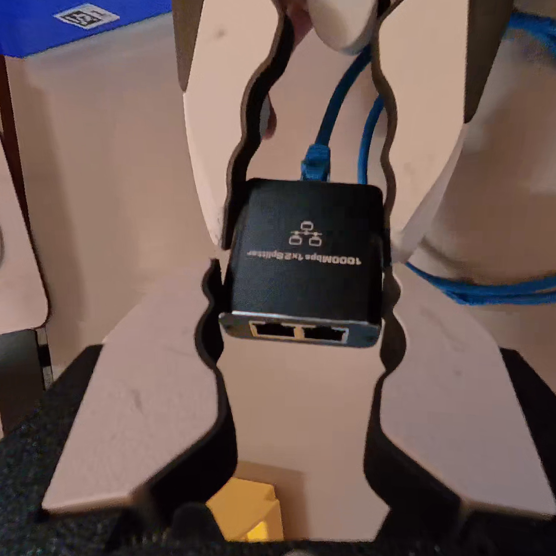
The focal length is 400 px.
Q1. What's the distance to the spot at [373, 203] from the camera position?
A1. Approx. 14.3 cm.

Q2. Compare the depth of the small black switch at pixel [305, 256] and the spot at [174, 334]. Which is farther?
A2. The small black switch at pixel [305, 256].

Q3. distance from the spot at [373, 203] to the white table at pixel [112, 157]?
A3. Approx. 32.0 cm.

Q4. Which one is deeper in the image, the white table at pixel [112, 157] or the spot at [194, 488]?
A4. The white table at pixel [112, 157].

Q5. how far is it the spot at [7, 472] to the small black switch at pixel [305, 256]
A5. Approx. 9.5 cm.

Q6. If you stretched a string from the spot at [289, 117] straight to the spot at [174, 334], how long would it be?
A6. Approx. 25.2 cm.

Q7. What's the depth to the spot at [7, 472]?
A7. Approx. 6.6 cm.

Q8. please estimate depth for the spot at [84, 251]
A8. Approx. 42.6 cm.

